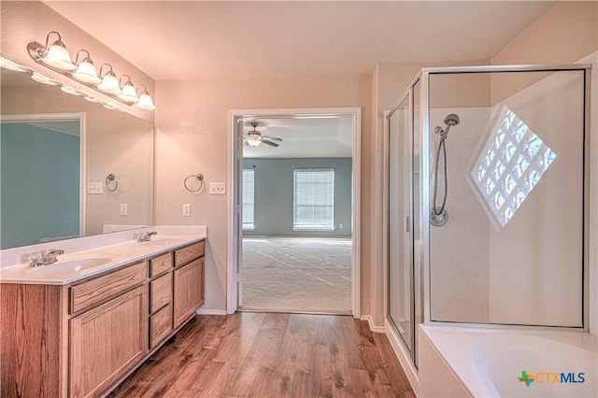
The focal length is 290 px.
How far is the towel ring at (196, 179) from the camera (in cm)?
298.4
